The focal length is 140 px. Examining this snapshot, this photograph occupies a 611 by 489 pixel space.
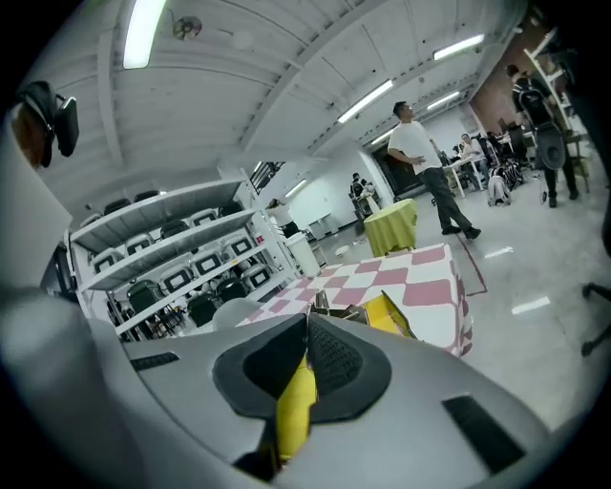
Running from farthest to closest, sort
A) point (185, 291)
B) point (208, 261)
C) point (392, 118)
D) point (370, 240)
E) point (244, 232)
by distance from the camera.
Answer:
point (392, 118) → point (244, 232) → point (370, 240) → point (208, 261) → point (185, 291)

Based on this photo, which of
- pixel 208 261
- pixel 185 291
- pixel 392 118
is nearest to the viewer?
pixel 185 291

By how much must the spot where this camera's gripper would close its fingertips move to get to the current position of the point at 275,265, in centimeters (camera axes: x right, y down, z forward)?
(-42.6, 24.7, 176.2)

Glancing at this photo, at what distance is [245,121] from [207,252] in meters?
2.108

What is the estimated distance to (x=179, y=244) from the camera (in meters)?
1.136

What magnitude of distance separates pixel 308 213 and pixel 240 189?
3.920m

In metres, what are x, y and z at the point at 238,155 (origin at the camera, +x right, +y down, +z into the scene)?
(-1.258, -1.588, 2.209)

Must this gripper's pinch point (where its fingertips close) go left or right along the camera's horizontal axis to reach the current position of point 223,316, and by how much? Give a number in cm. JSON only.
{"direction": "left", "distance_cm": 51.7}

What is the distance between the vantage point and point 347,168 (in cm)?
427.8

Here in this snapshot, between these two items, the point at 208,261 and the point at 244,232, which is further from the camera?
the point at 244,232

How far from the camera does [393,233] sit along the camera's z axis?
4.286 ft

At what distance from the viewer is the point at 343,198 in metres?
4.762

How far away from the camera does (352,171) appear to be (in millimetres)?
4242

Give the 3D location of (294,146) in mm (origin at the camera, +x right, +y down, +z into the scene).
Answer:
(-351, -2498, 3302)

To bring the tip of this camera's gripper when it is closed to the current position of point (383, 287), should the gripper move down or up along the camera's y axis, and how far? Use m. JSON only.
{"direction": "down", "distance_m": 0.050}

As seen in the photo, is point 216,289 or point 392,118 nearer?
point 216,289

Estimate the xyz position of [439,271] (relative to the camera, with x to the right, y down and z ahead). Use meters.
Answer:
(0.271, 0.059, 0.234)

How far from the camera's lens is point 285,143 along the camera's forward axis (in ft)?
9.806

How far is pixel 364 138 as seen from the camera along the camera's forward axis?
4181 mm

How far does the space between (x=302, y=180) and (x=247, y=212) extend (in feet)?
14.097

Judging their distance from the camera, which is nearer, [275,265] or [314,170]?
[275,265]

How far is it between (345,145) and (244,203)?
390.3 cm

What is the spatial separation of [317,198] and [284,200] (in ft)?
4.862

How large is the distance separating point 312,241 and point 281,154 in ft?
11.699

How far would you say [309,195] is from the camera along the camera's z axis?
5361 mm

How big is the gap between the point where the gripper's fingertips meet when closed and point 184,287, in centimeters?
132.9

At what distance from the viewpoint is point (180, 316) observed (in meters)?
3.497
